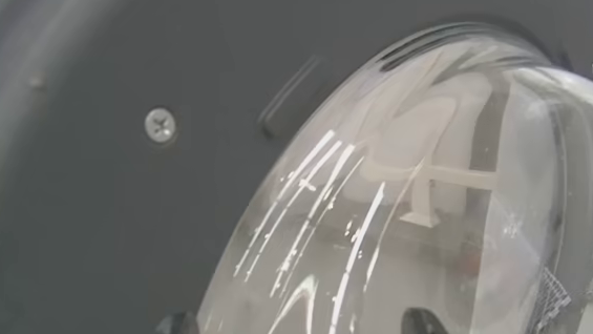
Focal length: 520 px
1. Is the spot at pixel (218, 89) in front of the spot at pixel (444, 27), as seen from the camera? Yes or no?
yes
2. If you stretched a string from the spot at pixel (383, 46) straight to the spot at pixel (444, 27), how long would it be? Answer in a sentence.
The direct distance between the spot at pixel (383, 46) and the spot at pixel (444, 27) works out to 29 millimeters.
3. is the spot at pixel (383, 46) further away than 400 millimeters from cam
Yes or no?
no
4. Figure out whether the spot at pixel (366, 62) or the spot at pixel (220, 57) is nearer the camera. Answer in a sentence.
Checking the spot at pixel (220, 57) against the spot at pixel (366, 62), the one with less depth is the spot at pixel (220, 57).
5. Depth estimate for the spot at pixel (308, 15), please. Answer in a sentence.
In this image, the depth of the spot at pixel (308, 15) is roughly 123 millimeters.
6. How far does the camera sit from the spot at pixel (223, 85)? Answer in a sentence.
The estimated depth of the spot at pixel (223, 85) from the camera is 112 millimeters.
